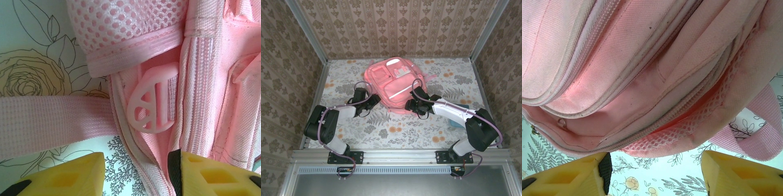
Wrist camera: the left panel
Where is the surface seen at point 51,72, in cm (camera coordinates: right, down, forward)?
(-4.2, -1.4, 9.3)

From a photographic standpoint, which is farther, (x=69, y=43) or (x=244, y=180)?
(x=69, y=43)

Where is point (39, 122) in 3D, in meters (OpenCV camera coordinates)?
(-0.047, 0.013, 0.091)

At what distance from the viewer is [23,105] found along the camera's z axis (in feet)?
0.280

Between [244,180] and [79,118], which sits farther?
[79,118]

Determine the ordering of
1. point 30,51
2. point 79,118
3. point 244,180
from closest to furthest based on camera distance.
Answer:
point 244,180 < point 30,51 < point 79,118

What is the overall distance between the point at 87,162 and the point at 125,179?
0.226 ft

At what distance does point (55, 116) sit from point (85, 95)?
0.070ft

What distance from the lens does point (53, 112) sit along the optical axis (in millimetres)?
96

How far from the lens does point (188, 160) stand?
0.077 meters

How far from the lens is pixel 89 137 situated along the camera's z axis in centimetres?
11.2

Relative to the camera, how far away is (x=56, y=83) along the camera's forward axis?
9.5cm

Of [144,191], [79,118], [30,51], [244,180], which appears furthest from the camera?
[144,191]

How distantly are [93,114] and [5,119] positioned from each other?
46mm

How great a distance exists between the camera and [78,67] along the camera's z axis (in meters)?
0.103

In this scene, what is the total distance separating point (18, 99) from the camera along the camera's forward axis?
0.084 m

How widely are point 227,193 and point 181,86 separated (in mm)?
52

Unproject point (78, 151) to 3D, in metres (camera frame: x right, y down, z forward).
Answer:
(-0.031, 0.033, 0.107)

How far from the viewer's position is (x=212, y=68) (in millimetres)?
90

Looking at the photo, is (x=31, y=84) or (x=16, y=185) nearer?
(x=16, y=185)

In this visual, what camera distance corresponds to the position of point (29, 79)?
0.086 meters

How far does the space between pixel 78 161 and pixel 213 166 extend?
5.8 cm
